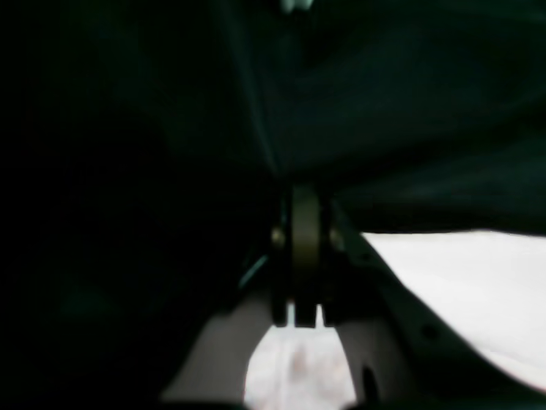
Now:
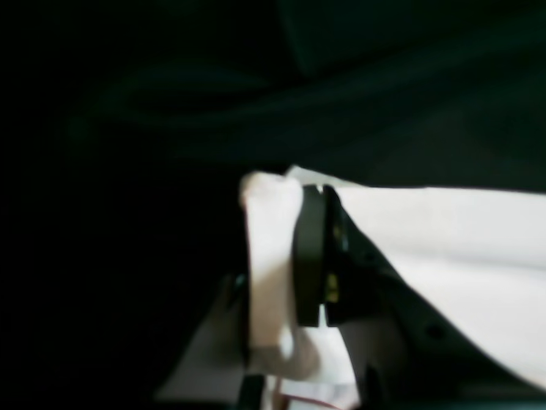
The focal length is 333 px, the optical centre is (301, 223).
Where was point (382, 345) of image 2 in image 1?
on the gripper
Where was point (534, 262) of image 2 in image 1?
hidden
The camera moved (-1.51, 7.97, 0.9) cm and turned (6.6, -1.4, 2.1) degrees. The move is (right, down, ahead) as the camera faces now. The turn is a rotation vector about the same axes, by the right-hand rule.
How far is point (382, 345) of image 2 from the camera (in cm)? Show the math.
Match in image 1: it moves with the camera, so can't triangulate
Estimated depth ≈ 7.2 cm
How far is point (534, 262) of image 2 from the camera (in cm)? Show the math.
Match in image 1: hidden, so can't triangulate
Estimated depth ≈ 16.6 cm
